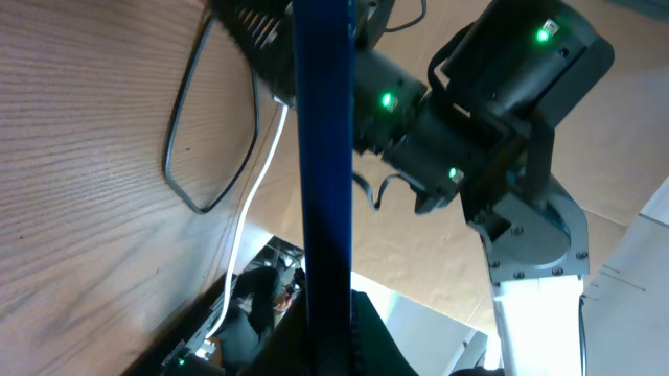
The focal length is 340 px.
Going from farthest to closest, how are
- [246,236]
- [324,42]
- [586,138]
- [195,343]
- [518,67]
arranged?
[586,138], [246,236], [195,343], [518,67], [324,42]

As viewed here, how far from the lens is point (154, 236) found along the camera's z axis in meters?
0.300

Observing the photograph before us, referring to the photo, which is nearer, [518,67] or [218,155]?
[518,67]

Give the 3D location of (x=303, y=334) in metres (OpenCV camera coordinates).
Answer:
(-0.007, 0.030, 0.070)

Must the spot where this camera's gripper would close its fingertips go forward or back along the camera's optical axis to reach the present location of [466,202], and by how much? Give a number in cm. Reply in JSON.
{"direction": "forward", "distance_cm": 11.6}

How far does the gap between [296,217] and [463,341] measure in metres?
3.253

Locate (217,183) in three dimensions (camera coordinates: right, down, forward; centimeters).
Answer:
(-13.7, -0.6, 39.0)

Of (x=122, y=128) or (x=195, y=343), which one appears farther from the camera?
(x=195, y=343)

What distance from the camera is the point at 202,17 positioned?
0.232 m

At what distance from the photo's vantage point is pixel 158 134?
0.241 meters

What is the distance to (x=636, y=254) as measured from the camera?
9.962 feet

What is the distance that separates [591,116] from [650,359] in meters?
3.836

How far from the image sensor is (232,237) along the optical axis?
54.7cm

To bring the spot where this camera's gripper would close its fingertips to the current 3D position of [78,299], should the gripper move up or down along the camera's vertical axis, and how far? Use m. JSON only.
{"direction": "down", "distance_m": 0.044}

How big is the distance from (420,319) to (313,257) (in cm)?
372.5

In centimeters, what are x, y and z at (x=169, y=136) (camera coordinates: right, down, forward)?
(-12.7, -3.9, 25.6)

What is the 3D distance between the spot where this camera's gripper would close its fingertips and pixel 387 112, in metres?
0.139

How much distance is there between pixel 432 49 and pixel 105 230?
0.777 metres

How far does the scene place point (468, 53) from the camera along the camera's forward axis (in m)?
0.192

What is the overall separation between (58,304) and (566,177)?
3.118 feet

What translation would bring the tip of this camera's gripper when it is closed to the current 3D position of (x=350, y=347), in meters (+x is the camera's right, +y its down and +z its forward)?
(0.004, -0.001, -0.025)

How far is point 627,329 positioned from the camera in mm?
3190

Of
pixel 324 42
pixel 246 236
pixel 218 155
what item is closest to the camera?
pixel 324 42

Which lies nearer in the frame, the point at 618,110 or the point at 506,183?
the point at 506,183

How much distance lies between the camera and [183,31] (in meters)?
0.220

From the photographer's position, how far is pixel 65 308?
224mm

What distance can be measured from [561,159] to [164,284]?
34.10 inches
